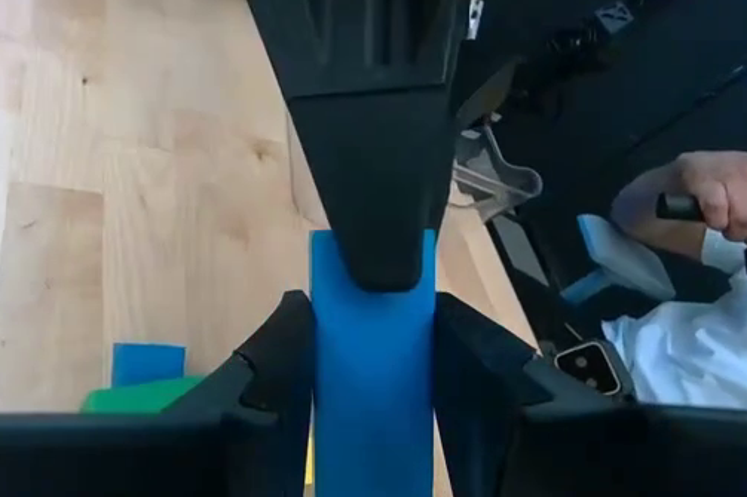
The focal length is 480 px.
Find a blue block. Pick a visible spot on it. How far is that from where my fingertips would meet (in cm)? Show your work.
Where the fingertips would meet: at (363, 324), depth ≈ 11.0 cm
Blue block: at (147, 362), depth ≈ 22.5 cm
Ahead = object depth - fingertip depth = 22.5 - 11.0 = 11.5 cm
Right of the fingertips ≈ -9.0 cm
Down from the fingertips ≈ 3.8 cm
Straight-line distance = sqrt(ahead^2 + right^2 + down^2) = sqrt(11.5^2 + (-9.0)^2 + 3.8^2) = 15.1 cm
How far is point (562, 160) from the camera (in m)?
2.145
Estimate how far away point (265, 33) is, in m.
0.085
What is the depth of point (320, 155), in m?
0.085
